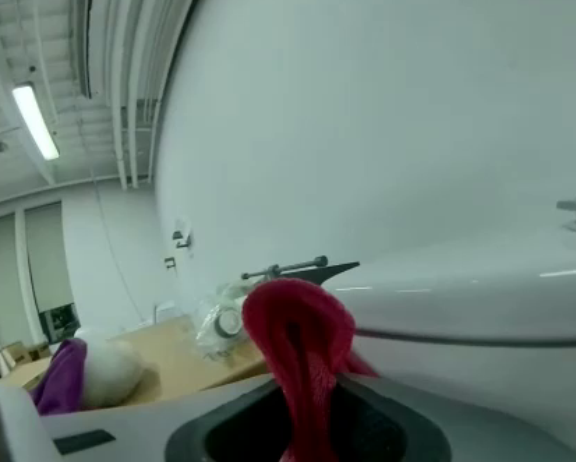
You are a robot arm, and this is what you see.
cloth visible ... True.
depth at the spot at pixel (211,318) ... 29.7 cm.
